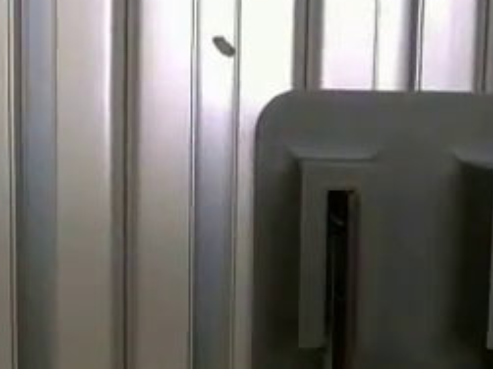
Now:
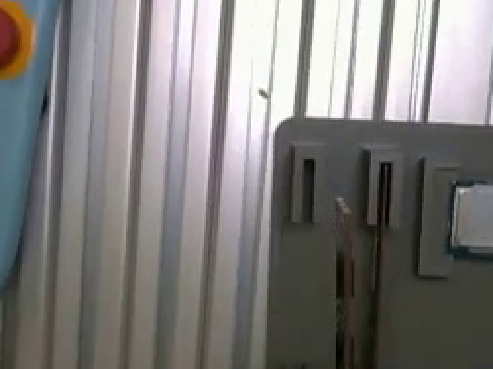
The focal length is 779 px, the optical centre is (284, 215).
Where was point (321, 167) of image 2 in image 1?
[366, 209]
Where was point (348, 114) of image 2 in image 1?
[416, 78]
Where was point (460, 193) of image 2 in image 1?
out of view
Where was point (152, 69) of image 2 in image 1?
out of view
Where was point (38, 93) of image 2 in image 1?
out of view
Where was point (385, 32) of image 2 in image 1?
out of view
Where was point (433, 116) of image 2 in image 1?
out of view
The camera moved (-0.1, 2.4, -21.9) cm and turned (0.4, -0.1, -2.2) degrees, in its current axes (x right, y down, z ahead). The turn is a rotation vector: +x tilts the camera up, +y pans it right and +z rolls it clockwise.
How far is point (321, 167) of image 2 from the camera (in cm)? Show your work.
In image 1: (366, 209)
Lens distortion: small
Without the rotation = (366, 209) rotated by (-0.4, 0.1, 2.2) degrees = (367, 218)
Shift in y = 218 - 167 = 51 px
Pixels from centre = 218 - 215 = 3 px
Depth = (focal length * move down - pixels from centre * move ahead) / shift = (779 * 2.4 - 3 * (-21.9)) / 51 = (1869.6 - (-65.7)) / 51 = 1935.3 / 51 = 37.9 cm
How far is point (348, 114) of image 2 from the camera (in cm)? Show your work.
In image 1: (416, 78)
Lens distortion: small
Without the rotation = (416, 78) rotated by (-0.4, 0.1, 2.2) degrees = (422, 89)
Shift in x = 422 - 348 = 74 px
Pixels from centre = 422 - 284 = 138 px
Depth = (focal length * move right - pixels from centre * move ahead) / shift = (779 * (-0.1) - 138 * (-21.9)) / 74 = (-77.9 - (-3022.2)) / 74 = 2944.3 / 74 = 39.8 cm
